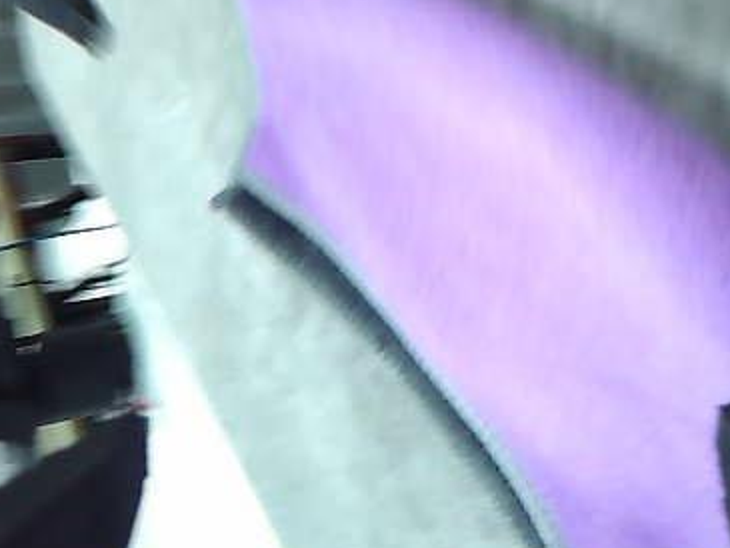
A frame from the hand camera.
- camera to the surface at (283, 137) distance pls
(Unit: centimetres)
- 32.4 cm.
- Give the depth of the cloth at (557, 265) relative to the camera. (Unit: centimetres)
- 20.3 cm.
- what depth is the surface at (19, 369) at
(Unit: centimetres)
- 61.0 cm.
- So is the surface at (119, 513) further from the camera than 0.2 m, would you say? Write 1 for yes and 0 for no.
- 0
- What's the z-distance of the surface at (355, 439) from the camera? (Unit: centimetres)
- 33.6 cm.
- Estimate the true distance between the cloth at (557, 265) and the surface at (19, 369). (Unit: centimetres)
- 49.0 cm.
